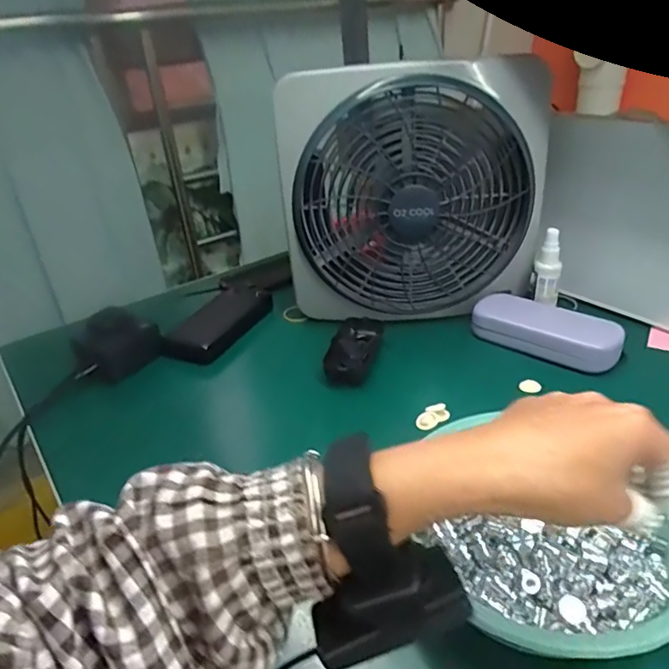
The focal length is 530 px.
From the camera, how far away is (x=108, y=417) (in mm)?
627

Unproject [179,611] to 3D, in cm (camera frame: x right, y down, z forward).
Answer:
(-6.4, 11.4, 22.0)

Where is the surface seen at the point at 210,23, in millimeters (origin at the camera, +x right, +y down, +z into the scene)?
(-345, -866, 1487)

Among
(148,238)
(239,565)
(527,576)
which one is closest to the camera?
(239,565)

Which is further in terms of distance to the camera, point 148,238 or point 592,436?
point 148,238

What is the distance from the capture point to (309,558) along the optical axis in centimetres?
22.1

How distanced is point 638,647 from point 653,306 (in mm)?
454

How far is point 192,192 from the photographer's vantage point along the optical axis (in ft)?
5.736

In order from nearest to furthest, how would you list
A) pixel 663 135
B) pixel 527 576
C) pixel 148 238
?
pixel 527 576
pixel 663 135
pixel 148 238

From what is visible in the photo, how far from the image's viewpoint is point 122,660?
199mm

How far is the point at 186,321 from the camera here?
0.690m

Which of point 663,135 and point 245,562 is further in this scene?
point 663,135

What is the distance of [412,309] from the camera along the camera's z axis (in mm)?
692

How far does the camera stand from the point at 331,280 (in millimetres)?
662

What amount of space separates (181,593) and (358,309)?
0.504 m

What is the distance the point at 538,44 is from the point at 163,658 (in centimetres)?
270.5

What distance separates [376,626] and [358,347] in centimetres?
41.4

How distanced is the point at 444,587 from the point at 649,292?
0.527 meters

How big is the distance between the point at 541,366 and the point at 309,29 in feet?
4.385

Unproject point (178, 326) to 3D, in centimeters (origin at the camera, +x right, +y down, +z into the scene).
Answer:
(-19.8, -1.0, 67.7)

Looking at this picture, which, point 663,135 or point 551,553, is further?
point 663,135

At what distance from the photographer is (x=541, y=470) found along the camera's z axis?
22.5 cm

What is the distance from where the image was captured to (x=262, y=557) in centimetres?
21.9
